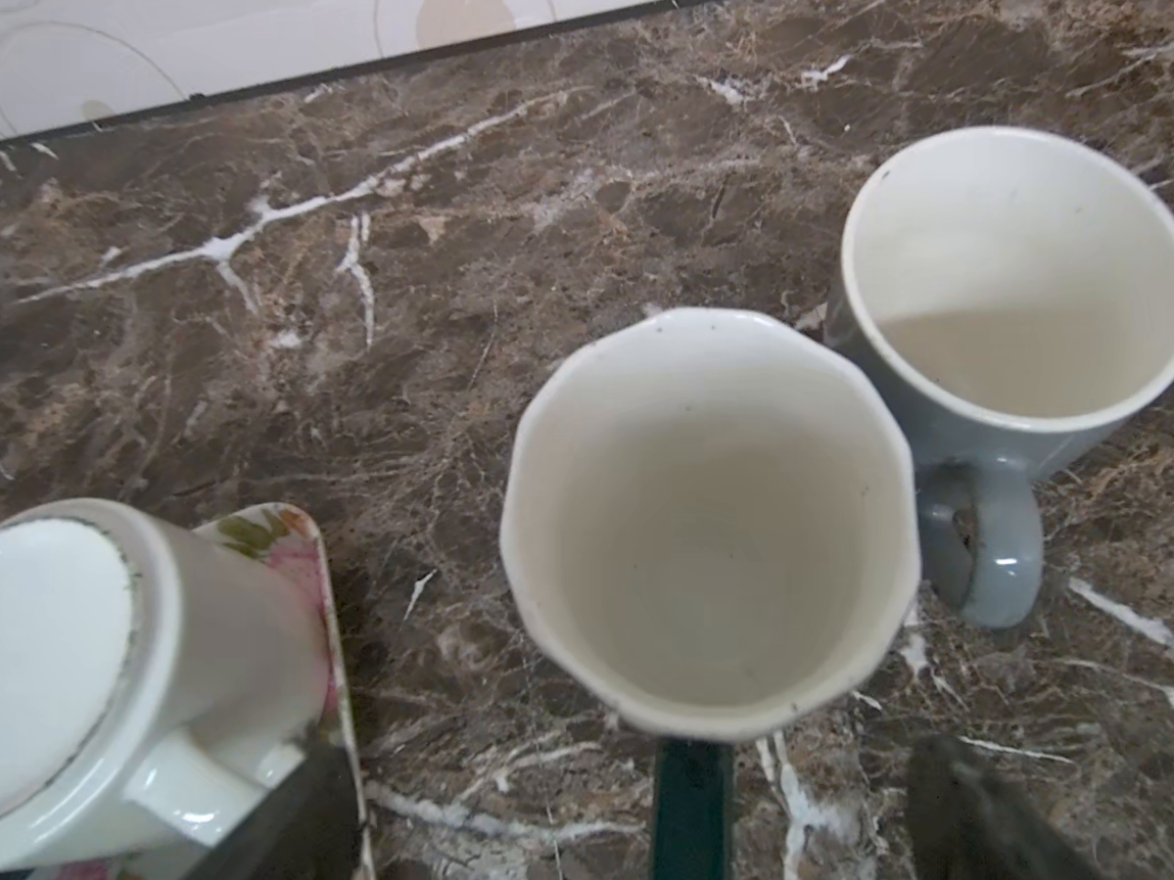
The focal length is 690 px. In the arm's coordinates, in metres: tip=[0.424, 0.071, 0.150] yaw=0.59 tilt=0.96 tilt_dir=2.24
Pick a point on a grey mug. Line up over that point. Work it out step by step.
Grey mug: pixel (1017, 287)
Where the gripper would land: (662, 779)
Offset right in the image ≈ 0.107 m
Offset up in the image ≈ 0.124 m
Image right, in the arm's axes = (cos(yaw), sin(yaw)) = (cos(0.59), sin(0.59)) = (0.831, 0.556)
Image up, in the arm's axes = (-sin(yaw), cos(yaw)) = (-0.556, 0.831)
Move = offset right × image right + offset up × image up = 0.107 × (0.831, 0.556) + 0.124 × (-0.556, 0.831) = (0.020, 0.163) m
New position = tip + move = (0.424, 0.071) + (0.020, 0.163) = (0.444, 0.234) m
Length of the move = √(0.020² + 0.163²) = 0.164 m
Already lined up (within 0.02 m)? 0.164 ≥ 0.02, so no
